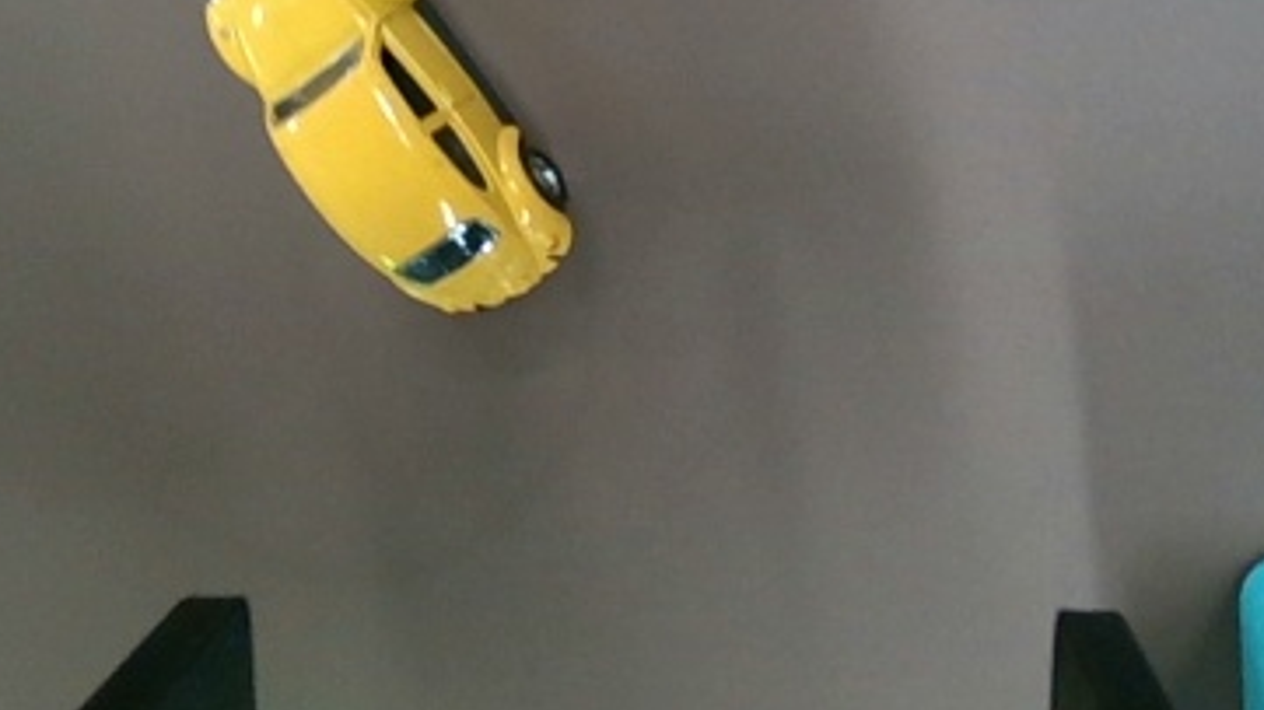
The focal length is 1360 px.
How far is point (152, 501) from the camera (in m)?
0.392
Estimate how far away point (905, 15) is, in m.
0.321
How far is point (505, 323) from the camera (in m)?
0.360
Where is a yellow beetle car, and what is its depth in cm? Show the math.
Pixel: (390, 131)
Opposite edges: (299, 185), (468, 60)
Apparent span = sqrt((468 - 299)^2 + (185 - 60)^2) = 210 px
Real span ≈ 5.0 cm
Distance from the camera = focal length * real span / apparent span = 1360 * 5.0 / 210 = 32.4 cm
